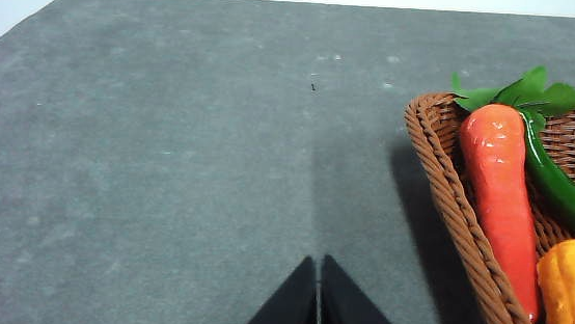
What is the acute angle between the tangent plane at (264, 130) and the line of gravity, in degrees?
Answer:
90 deg
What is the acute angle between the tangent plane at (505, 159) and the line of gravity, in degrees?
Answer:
59 deg
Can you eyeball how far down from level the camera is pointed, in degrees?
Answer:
35 deg
